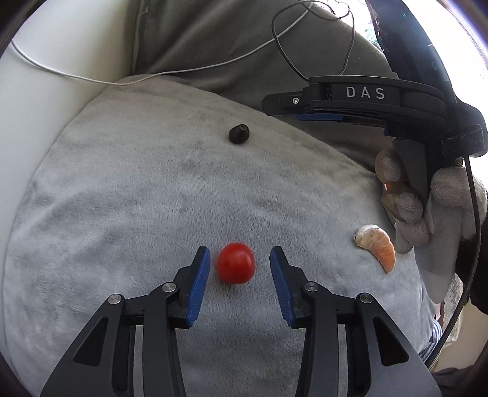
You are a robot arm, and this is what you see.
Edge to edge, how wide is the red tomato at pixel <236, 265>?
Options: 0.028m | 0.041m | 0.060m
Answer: 0.028m
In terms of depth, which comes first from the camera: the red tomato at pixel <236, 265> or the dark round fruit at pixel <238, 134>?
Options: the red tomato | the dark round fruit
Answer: the red tomato
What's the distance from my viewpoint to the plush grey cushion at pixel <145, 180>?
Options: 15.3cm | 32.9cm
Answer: 15.3cm
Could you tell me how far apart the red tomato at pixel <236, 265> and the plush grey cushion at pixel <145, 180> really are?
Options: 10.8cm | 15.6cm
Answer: 10.8cm
